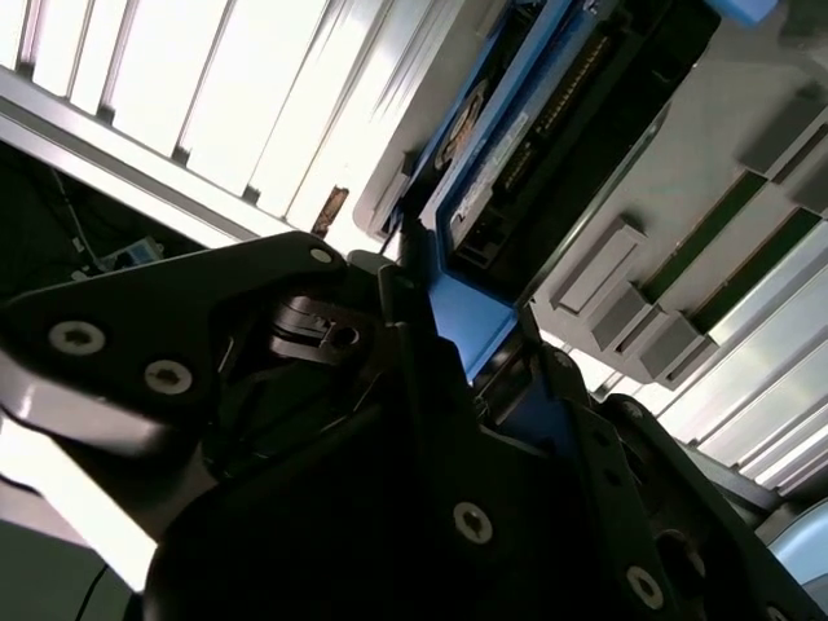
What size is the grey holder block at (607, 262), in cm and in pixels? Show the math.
Actual size ≈ 5.4 cm
Opposite edges: (566, 312), (635, 229)
Size in pixels = sqrt((635 - 566)^2 + (312 - 229)^2) = 108 px
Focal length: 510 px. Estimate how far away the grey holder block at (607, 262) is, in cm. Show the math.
Distance from the camera = focal length * actual size / size in pixels = 510 * 5.4 / 108 = 25.5 cm
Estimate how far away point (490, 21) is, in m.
0.220
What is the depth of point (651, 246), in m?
0.265
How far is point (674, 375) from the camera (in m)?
0.277
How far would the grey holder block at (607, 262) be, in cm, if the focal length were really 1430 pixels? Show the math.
Distance from the camera = focal length * actual size / size in pixels = 1430 * 5.4 / 108 = 71.5 cm
